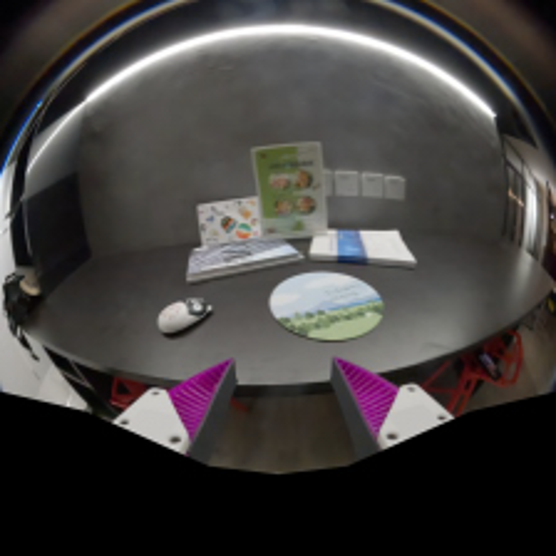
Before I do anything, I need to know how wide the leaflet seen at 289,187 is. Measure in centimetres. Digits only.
20
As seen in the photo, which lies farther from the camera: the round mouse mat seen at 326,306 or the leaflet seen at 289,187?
leaflet
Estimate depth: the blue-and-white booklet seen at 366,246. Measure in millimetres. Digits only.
594
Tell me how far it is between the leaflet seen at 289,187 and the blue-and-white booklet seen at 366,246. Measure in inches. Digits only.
12
